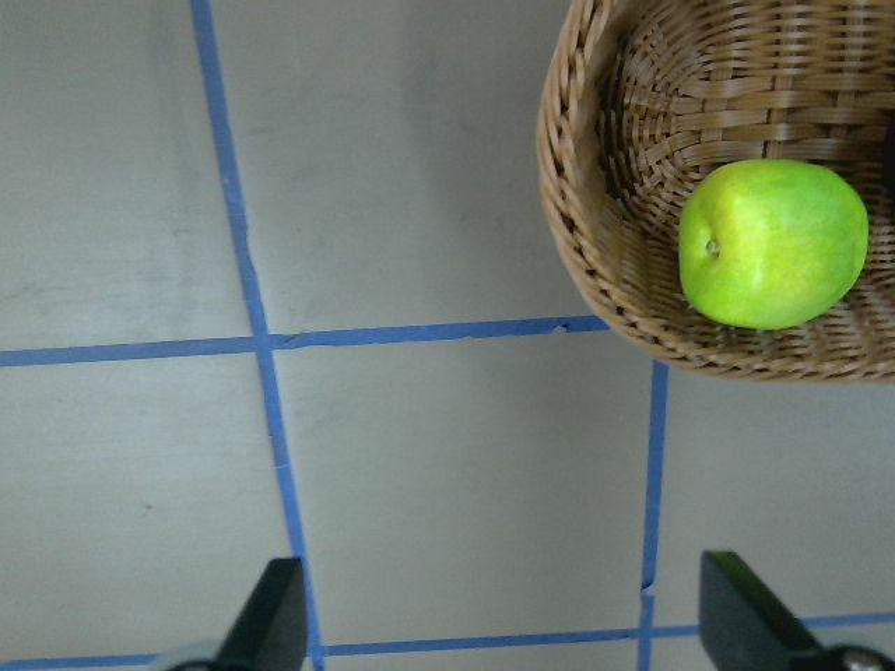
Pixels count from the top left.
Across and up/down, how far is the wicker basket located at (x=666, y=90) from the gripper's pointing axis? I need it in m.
0.096 m right and 0.165 m up
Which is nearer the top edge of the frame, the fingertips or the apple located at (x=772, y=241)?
the apple located at (x=772, y=241)
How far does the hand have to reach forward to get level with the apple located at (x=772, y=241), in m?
0.138 m
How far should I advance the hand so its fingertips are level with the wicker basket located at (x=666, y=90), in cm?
18.9 cm
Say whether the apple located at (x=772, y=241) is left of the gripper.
no
